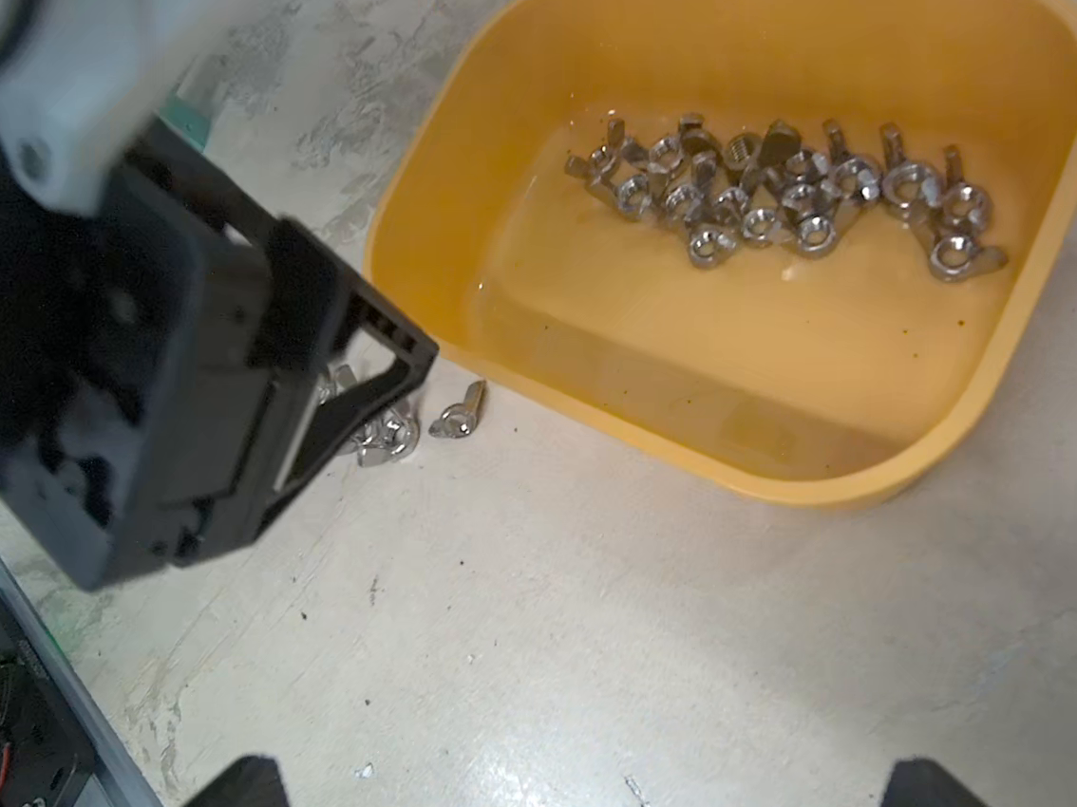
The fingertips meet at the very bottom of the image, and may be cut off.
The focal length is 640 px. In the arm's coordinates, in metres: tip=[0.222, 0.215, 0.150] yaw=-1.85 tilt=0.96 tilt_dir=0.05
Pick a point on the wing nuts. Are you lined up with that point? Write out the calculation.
Wing nuts: pixel (767, 199)
Where the gripper would land, going straight down: (764, 772)
Offset right in the image ≈ 0.026 m
Offset up in the image ≈ 0.207 m
Image right, in the arm's axes = (cos(yaw), sin(yaw)) = (cos(-1.85), sin(-1.85)) = (-0.276, -0.961)
Image up, in the arm's axes = (-sin(yaw), cos(yaw)) = (0.961, -0.276)
Move = offset right * image right + offset up * image up = 0.026 * (-0.276, -0.961) + 0.207 * (0.961, -0.276) = (0.192, -0.082) m
New position = tip + move = (0.222, 0.215) + (0.192, -0.082) = (0.414, 0.133) m
Distance to move = sqrt(0.192^2 + (-0.082)^2) = 0.209 m
Lined up (within 0.02 m)? 0.209 >= 0.02, so no
